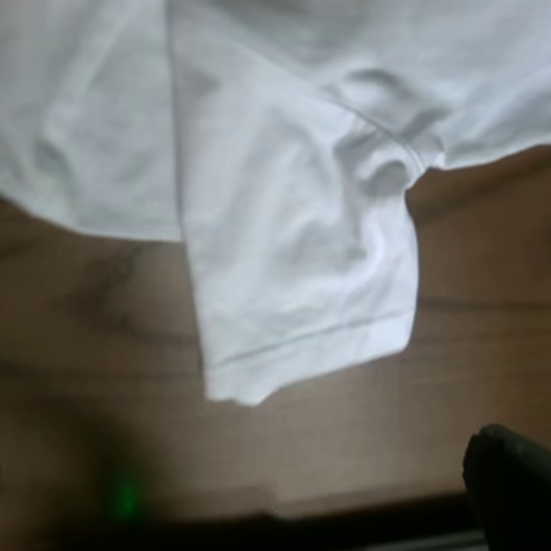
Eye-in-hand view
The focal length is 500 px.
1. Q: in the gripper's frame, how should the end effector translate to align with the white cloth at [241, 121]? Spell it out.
Right zero centimetres, then up four centimetres
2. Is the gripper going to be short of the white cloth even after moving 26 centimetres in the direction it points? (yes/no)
No
